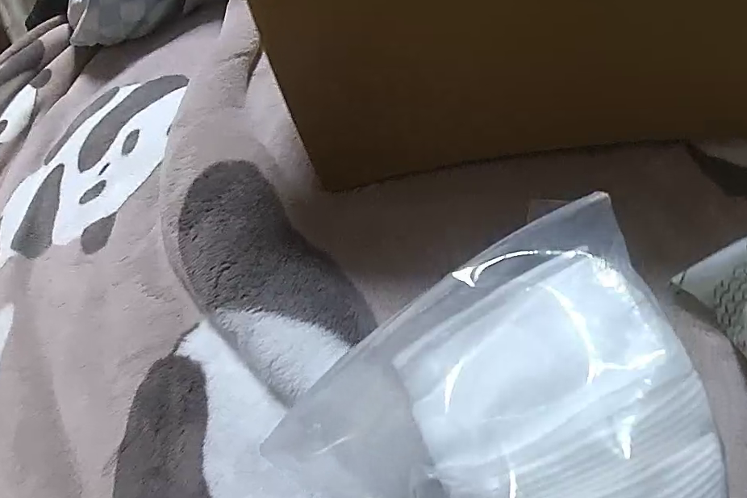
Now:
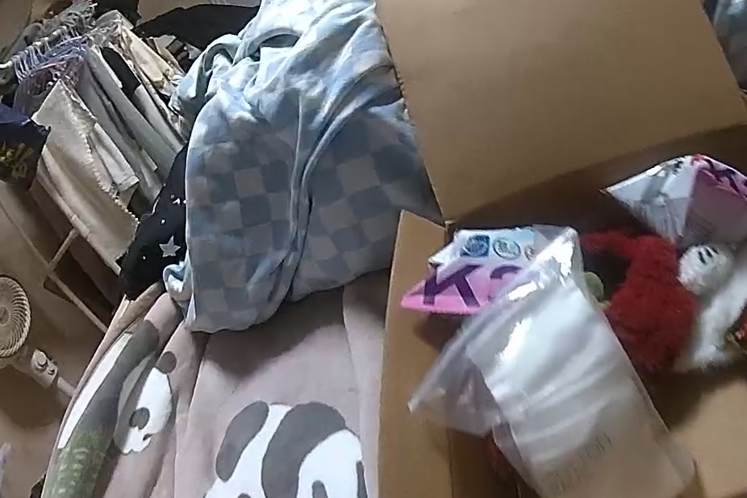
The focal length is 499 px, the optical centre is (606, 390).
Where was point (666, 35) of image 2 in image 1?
out of view
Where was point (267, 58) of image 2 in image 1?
out of view
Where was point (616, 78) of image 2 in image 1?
out of view
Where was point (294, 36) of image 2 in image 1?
out of view
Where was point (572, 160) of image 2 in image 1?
out of view
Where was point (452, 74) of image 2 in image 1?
out of view
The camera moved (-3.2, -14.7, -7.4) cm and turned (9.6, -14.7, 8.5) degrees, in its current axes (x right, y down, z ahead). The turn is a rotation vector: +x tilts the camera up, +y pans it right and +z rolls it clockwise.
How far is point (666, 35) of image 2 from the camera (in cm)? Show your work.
In image 1: out of view, so can't triangulate
Depth by eye: about 27.4 cm
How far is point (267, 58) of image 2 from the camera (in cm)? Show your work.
In image 1: out of view, so can't triangulate
Depth by eye: about 27.9 cm
